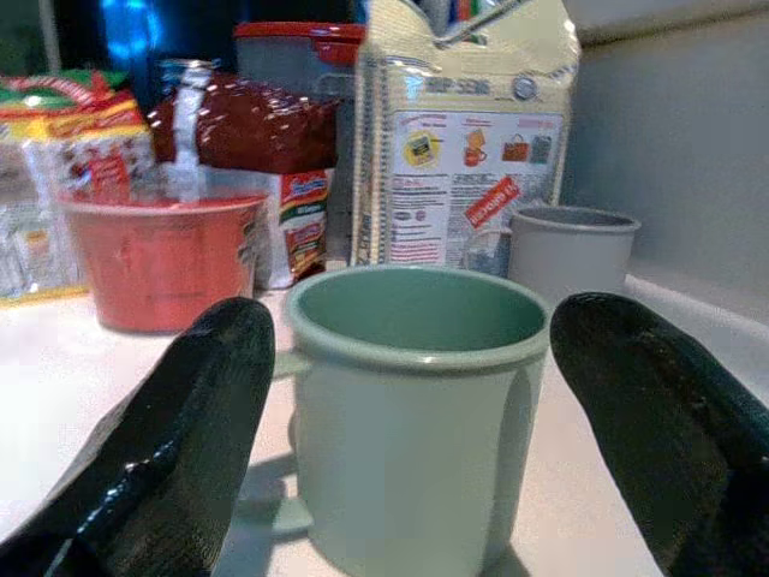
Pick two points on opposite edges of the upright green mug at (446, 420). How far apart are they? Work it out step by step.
Real size: about 7.5 cm
Endpoints: (294, 420), (534, 420)
Size in pixels = 534 - 294 = 240 px
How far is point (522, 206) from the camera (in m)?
0.377
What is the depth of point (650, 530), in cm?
7.4
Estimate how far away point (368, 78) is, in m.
0.356
